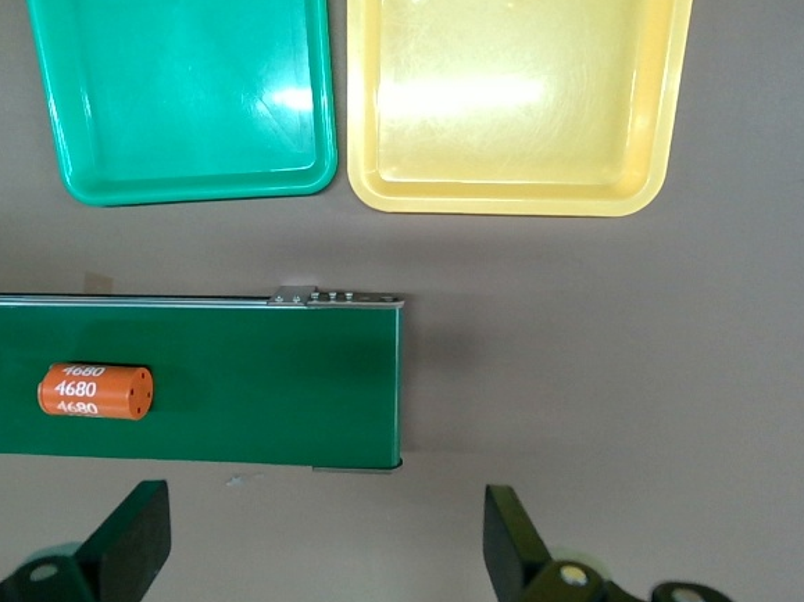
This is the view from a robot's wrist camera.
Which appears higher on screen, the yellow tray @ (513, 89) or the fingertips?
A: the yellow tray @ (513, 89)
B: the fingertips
A
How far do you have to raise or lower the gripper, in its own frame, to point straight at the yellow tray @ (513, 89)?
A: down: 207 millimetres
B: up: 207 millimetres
B
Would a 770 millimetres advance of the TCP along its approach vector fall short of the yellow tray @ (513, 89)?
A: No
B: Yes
A
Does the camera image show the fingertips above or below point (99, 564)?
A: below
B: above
B
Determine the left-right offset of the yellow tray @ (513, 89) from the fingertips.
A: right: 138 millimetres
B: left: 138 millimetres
A
